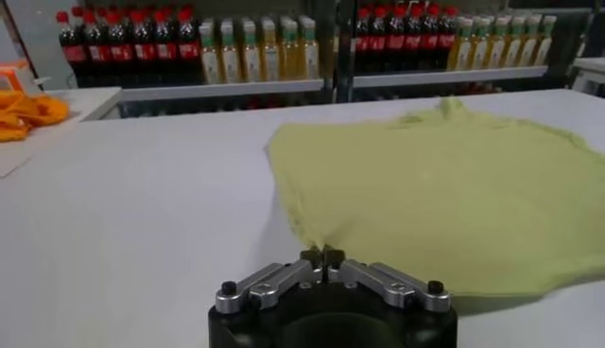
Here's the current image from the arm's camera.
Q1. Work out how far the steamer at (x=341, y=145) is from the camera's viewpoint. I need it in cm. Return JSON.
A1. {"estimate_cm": null}

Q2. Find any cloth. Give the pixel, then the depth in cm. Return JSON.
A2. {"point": [454, 200], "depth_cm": 38.0}

